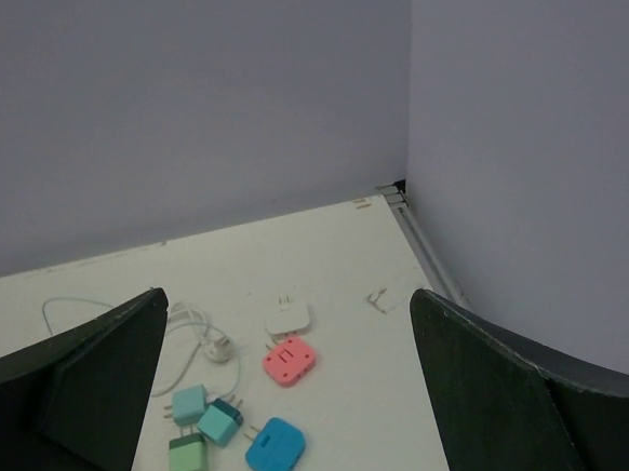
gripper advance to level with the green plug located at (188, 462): 1.6 inches
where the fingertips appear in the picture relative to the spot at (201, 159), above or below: Below
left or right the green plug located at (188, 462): Left
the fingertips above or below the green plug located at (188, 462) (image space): Above
